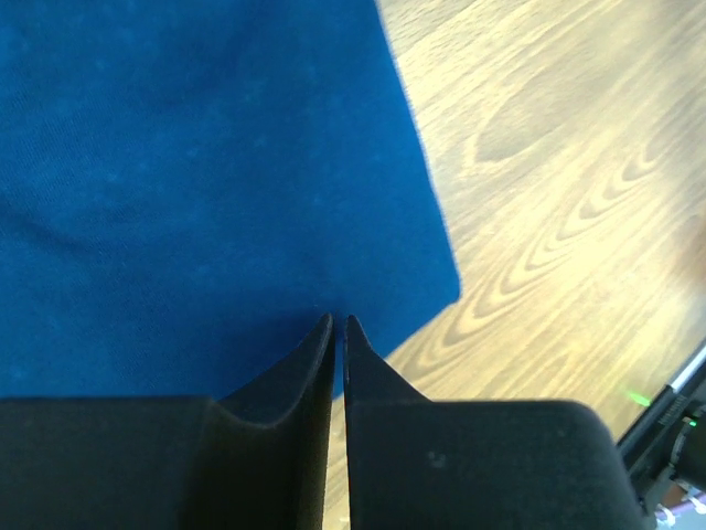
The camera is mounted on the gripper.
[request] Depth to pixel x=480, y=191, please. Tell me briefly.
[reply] Relative to the camera, pixel x=480, y=191 sits at a depth of 0.198 meters.
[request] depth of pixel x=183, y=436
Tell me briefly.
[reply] Looking through the camera, pixel x=183, y=436 is about 0.032 meters away.
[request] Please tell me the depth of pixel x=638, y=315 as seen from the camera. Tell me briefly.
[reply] The camera is separated from pixel x=638, y=315 by 0.293 meters.
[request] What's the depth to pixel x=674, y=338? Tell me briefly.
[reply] From the viewpoint of this photo, pixel x=674, y=338 is 0.328 meters away.
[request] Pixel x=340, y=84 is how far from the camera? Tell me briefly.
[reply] Relative to the camera, pixel x=340, y=84 sits at a depth of 0.148 meters.
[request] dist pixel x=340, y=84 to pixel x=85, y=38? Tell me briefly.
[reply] Pixel x=85, y=38 lies at a distance from pixel x=340, y=84 of about 0.075 meters.
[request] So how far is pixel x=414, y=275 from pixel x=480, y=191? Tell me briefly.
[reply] The distance of pixel x=414, y=275 from pixel x=480, y=191 is about 0.053 meters.
